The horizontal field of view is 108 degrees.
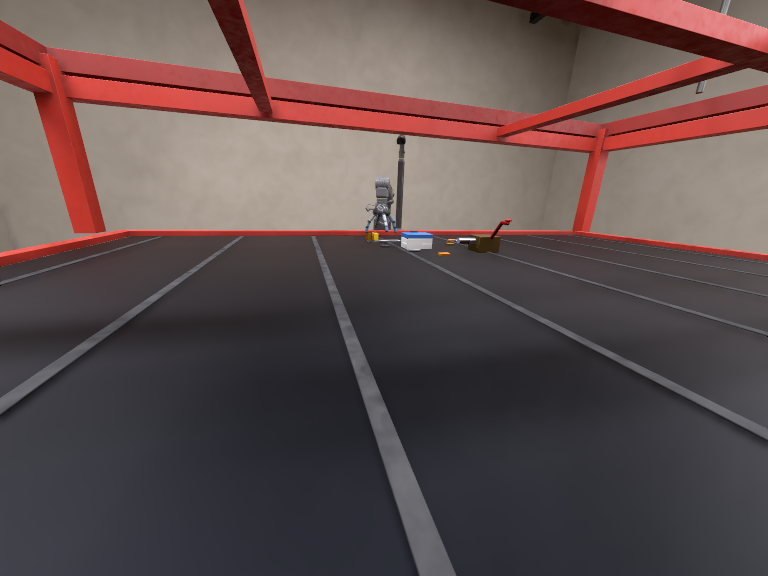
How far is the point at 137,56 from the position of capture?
3.91 meters

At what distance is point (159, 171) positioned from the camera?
435.1cm

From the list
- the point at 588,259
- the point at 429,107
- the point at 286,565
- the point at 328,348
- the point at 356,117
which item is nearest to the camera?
the point at 286,565

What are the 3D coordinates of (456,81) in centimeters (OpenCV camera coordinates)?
(132.1, -376.1, 515.4)

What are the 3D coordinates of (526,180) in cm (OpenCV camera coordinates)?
(309.7, -233.6, 614.9)

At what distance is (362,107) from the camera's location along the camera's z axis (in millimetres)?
1891

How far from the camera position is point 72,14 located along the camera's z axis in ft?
11.92

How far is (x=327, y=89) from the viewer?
1807 mm

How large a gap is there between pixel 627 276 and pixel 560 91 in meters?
6.74

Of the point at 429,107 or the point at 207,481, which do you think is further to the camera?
the point at 429,107

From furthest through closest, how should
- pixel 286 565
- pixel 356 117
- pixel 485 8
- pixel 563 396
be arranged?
pixel 485 8, pixel 356 117, pixel 563 396, pixel 286 565

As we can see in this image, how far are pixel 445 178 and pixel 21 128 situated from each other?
6371 mm

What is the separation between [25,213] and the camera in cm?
407.0

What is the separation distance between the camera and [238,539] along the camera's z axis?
0.21 m

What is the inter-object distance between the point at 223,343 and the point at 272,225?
499.6cm

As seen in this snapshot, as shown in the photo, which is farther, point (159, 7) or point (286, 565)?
point (159, 7)

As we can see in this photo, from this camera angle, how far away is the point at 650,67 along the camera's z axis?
441.7 centimetres

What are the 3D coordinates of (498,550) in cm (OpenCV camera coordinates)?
(8.3, 19.0, 20.5)

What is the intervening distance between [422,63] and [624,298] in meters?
5.70

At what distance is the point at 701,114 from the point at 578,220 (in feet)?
3.23

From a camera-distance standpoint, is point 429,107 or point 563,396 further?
point 429,107

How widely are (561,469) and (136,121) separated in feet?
19.57

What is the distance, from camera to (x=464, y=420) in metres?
0.33
